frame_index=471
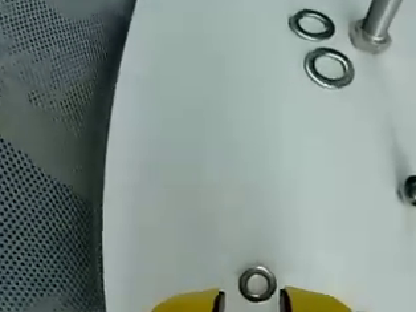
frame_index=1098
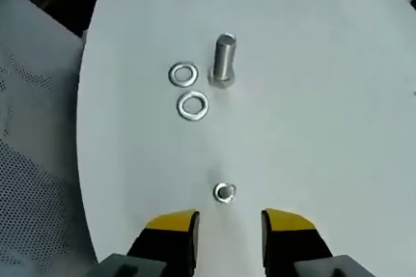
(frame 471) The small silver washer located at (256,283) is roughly 20 millimeters across.
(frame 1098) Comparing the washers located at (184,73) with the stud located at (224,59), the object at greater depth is the washers.
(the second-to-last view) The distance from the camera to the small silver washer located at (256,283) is 142 millimeters.
